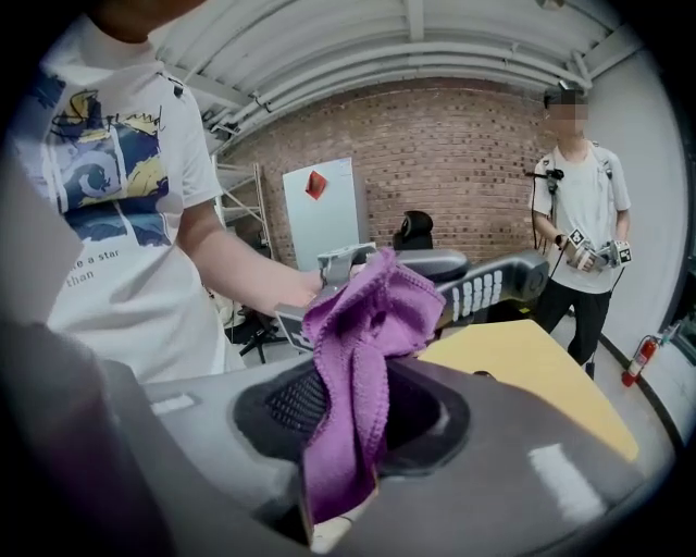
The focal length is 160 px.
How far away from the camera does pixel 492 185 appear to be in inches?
43.15

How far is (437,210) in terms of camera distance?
1.33m

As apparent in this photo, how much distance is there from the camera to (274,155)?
60.09 inches

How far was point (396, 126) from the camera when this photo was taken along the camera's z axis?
115.3 centimetres

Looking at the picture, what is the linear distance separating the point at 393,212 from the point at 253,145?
191.6 centimetres

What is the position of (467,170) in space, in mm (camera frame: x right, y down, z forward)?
(980, -918, 1125)

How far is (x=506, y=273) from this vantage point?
0.384 feet

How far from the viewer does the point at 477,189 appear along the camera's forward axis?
3.788ft

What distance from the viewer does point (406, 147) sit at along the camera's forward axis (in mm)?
1207

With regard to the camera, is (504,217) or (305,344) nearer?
(305,344)

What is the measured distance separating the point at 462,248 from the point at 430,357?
1345mm

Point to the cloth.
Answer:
(364, 326)

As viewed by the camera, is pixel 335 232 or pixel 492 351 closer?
pixel 492 351

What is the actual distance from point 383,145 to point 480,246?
129.1 centimetres

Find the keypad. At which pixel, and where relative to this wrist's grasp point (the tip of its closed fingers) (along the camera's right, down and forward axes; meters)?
(482, 292), offset (0.119, -0.038, 0.016)

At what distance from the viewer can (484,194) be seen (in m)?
1.15

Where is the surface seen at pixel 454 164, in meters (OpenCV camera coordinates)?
(0.864, -0.963, 1.145)

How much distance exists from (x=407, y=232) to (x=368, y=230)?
552 mm

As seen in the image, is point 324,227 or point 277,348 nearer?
point 324,227
